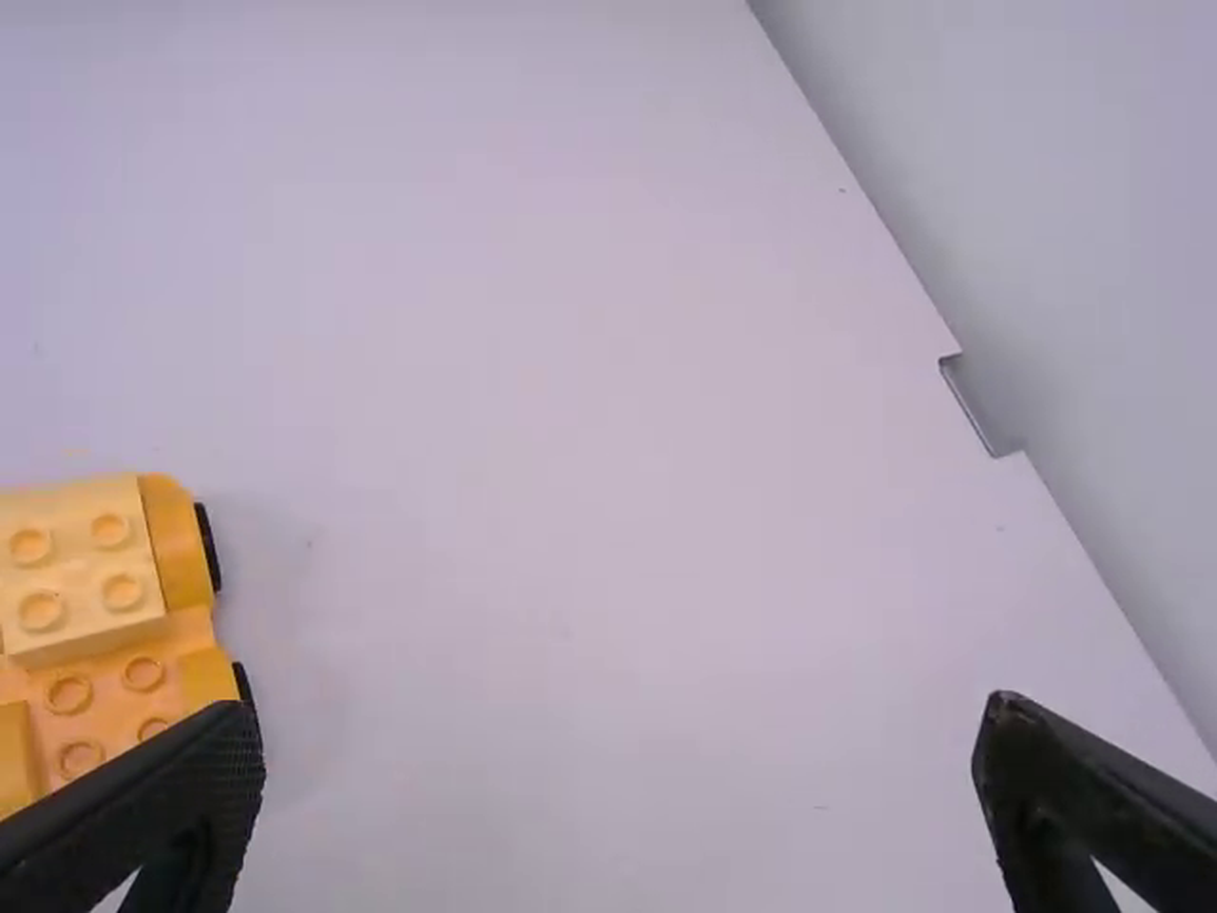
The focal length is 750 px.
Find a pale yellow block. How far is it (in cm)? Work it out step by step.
Position in the image: (78, 565)
Edges: (56, 488), (89, 654)
Apparent size = sqrt((89 - 56)**2 + (654 - 488)**2) = 169 px
Actual size ~ 4.2 cm
Distance from the camera = focal length * actual size / apparent size = 750 * 4.2 / 169 = 18.6 cm
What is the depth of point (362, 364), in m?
0.275
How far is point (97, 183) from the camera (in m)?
0.263
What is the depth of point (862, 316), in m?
0.414
